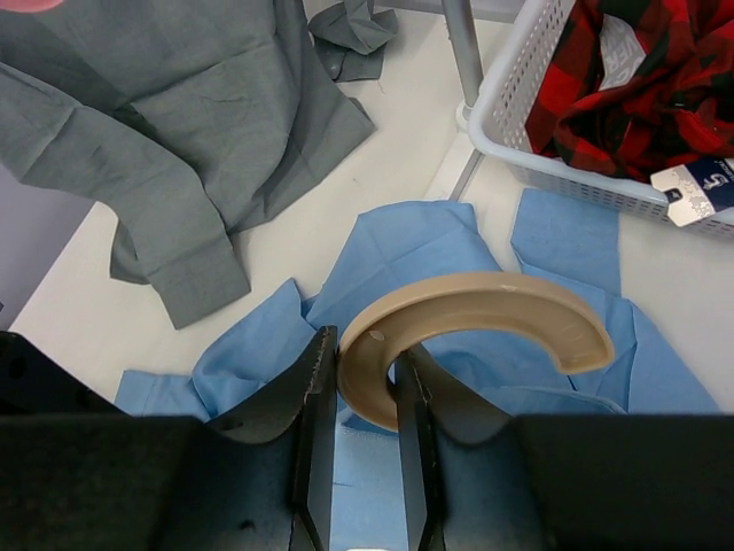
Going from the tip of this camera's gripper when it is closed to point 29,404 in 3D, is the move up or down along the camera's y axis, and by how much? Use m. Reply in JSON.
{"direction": "down", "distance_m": 0.025}

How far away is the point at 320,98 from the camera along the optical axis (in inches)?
22.99

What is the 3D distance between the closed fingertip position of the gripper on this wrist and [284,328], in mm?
386

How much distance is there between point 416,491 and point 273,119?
519mm

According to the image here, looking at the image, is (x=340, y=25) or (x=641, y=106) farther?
(x=340, y=25)

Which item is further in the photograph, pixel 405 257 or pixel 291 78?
pixel 291 78

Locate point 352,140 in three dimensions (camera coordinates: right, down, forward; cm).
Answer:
(-2.4, -17.8, 57.3)

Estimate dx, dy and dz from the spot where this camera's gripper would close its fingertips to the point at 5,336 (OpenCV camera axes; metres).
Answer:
(-0.123, 0.000, 0.002)

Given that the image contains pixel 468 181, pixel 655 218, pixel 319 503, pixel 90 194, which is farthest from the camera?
pixel 90 194

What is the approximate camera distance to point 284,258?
21.96 inches

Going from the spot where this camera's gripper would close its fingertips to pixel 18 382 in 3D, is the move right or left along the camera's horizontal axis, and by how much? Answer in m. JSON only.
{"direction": "left", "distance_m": 0.121}

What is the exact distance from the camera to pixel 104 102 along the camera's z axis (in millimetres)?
535

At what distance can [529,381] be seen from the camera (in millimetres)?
413

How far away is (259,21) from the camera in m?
0.485

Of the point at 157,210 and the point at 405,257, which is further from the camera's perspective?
the point at 157,210

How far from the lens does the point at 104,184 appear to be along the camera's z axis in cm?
57.5

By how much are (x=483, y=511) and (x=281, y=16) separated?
57.9 centimetres

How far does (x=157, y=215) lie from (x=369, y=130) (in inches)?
11.52

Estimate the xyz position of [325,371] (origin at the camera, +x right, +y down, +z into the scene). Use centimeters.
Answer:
(-1.1, 2.2, 10.9)

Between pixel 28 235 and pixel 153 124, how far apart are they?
0.990 feet

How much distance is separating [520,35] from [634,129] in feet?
0.490

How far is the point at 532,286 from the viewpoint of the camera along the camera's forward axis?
0.109 metres

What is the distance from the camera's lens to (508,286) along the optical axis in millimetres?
107

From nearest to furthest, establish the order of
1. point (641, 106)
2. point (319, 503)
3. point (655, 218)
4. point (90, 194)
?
point (319, 503) < point (641, 106) < point (655, 218) < point (90, 194)

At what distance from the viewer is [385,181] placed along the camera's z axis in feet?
1.806

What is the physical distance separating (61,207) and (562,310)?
78.7 centimetres

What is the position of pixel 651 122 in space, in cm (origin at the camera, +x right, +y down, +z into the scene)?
(22.7, -12.8, 35.9)
